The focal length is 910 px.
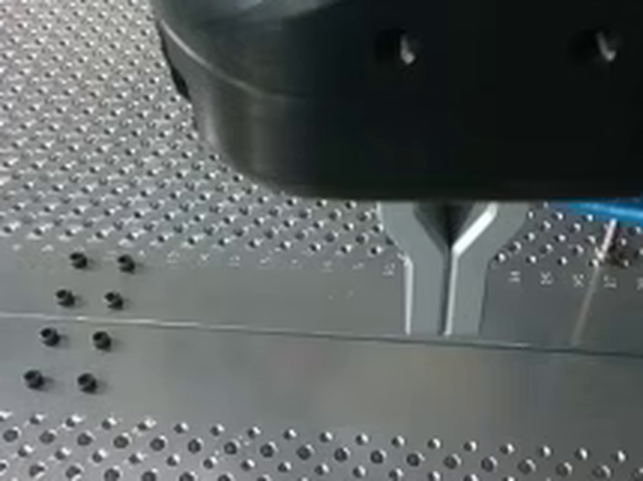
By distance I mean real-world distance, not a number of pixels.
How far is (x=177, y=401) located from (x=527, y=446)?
0.197 m

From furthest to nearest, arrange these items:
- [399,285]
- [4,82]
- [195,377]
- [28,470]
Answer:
[4,82]
[399,285]
[195,377]
[28,470]

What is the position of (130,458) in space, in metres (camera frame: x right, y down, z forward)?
(-0.103, 0.118, 0.492)

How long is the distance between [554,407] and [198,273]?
0.234 meters

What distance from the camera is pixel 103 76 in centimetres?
71.5

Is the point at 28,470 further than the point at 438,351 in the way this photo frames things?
No

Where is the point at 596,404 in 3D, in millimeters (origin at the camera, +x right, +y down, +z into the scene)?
(156, 93, 505)

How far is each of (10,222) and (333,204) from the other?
0.697ft

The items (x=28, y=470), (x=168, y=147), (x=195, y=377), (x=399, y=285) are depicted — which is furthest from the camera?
(x=168, y=147)

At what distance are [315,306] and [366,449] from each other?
0.104 metres

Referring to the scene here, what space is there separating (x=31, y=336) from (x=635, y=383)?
1.166 feet

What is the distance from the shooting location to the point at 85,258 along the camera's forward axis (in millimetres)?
587

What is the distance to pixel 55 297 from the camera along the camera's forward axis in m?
0.567

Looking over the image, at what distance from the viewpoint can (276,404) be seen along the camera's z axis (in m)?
0.512

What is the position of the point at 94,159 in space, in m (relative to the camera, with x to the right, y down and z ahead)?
(-0.159, -0.056, 0.653)

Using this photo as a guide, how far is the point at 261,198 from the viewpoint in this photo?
624mm

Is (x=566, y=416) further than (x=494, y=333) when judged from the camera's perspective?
No

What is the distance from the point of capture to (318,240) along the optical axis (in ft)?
1.955

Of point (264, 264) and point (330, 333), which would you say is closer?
point (330, 333)

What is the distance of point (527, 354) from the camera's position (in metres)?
0.530

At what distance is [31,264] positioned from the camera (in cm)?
58.7

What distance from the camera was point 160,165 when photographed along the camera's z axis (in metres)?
0.647
